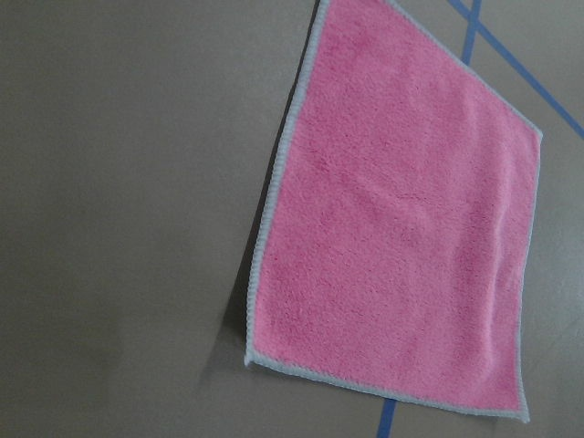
Query: What's the camera's distance to the spot at (143, 154)? Use a full sentence.
Result: From the viewpoint of this photo, the spot at (143, 154) is 190mm away.
Query: For this image, determine the depth of the spot at (287, 177). Use a full sentence.
Result: In camera coordinates, the spot at (287, 177) has a depth of 227mm.
Query: How distant is the spot at (133, 183) from the spot at (56, 151)? Use a full sentence.
Result: The segment joining the spot at (56, 151) and the spot at (133, 183) has a length of 32mm.
Query: Quick one: depth of the spot at (554, 145)? Use a full sentence.
Result: The camera sees the spot at (554, 145) at a depth of 388mm.
Query: Which is more close to camera, the spot at (320, 425) or the spot at (553, 412)? Use a full sentence.
Result: Looking at the spot at (320, 425) and the spot at (553, 412), what sits nearer the lens is the spot at (320, 425).
Query: how far the spot at (554, 145) from the spot at (143, 154)
Tell me briefly.
Result: Straight-line distance, the spot at (554, 145) to the spot at (143, 154): 368mm.
Query: need distance the spot at (287, 177) to the spot at (553, 412)
Use a full sentence.
Result: Measured point to point, the spot at (287, 177) and the spot at (553, 412) are 322mm apart.
